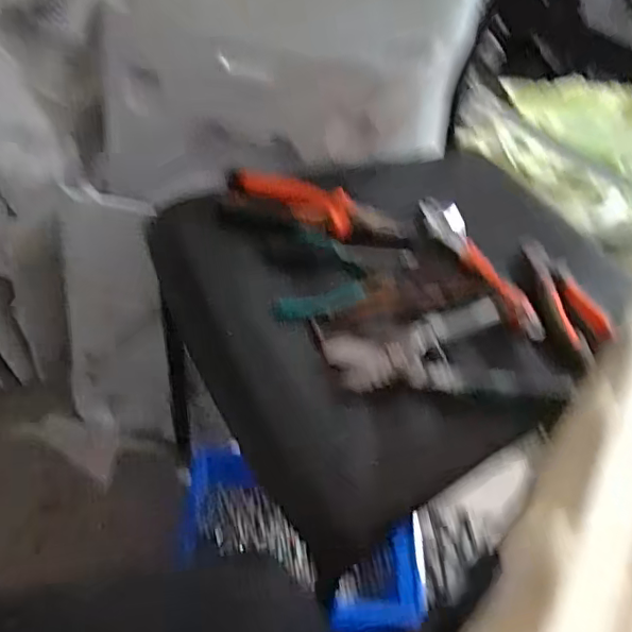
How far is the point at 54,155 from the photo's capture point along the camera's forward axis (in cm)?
73.8

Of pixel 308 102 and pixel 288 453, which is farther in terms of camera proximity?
pixel 308 102

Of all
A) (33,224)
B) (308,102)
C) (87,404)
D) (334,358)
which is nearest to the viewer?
(334,358)

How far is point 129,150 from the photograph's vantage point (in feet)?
2.683

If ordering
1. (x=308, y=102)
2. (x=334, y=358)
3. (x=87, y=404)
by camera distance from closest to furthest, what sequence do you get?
(x=334, y=358) < (x=308, y=102) < (x=87, y=404)

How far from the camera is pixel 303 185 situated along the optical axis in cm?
63.3

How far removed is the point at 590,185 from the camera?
935 mm

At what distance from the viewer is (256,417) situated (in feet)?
1.664

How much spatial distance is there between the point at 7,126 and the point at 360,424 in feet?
1.839

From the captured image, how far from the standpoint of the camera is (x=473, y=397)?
0.476 m

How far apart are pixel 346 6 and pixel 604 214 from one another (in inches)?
19.39

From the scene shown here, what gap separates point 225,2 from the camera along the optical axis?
77.6 cm

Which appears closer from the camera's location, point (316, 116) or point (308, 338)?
point (308, 338)

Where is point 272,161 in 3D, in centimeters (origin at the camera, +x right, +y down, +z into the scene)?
(-5.5, -19.5, 76.3)

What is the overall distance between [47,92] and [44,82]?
0.060 ft

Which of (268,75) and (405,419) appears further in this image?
(268,75)

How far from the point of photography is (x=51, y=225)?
79.0cm

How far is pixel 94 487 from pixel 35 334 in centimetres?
26.2

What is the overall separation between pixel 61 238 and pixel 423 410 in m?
0.552

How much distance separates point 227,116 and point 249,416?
395 millimetres

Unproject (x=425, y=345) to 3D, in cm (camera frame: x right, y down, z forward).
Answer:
(9.0, 2.4, 50.4)

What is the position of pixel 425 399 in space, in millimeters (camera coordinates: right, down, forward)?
(85, 65, 479)

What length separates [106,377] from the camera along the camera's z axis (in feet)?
2.984
